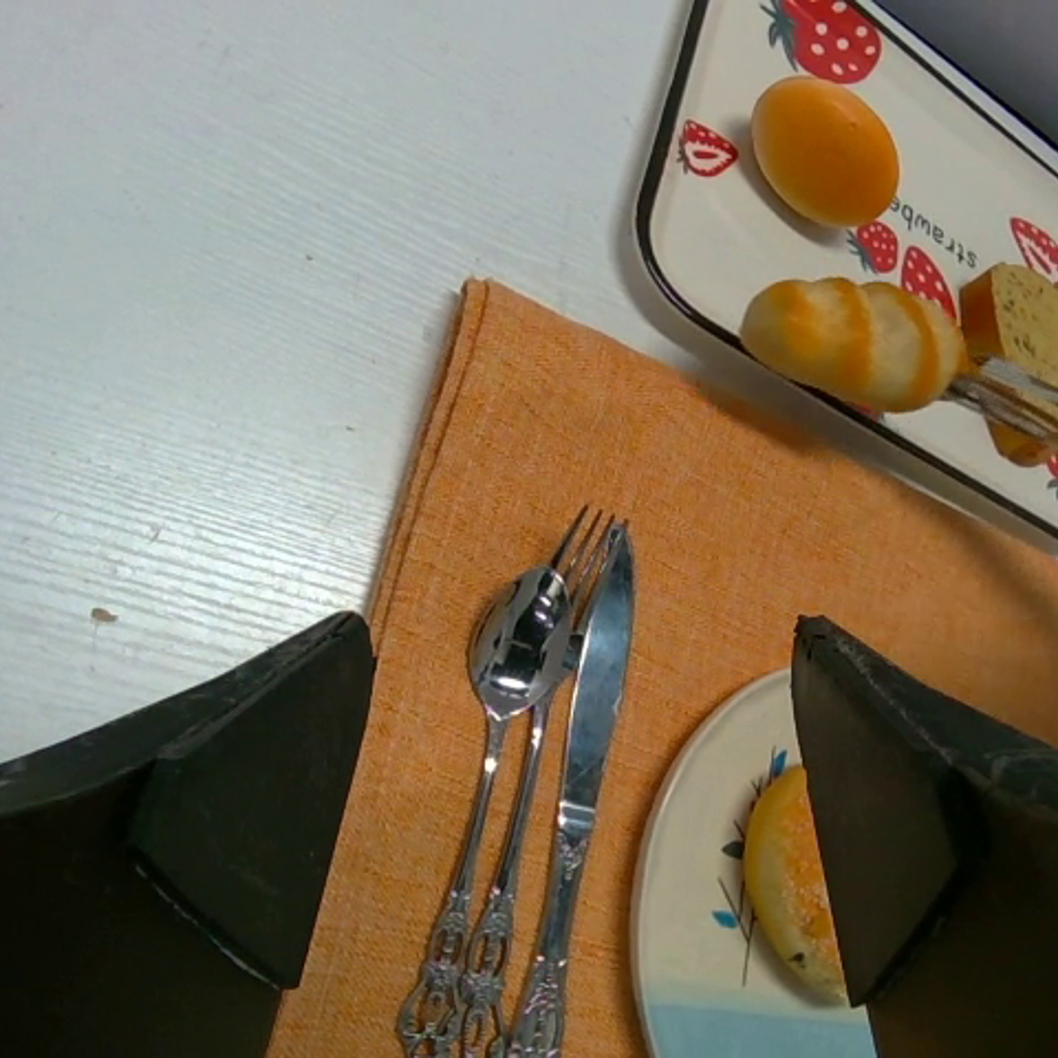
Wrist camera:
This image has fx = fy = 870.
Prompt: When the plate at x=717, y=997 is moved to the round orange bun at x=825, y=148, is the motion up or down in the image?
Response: up

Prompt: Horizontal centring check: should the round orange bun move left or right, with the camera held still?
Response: left

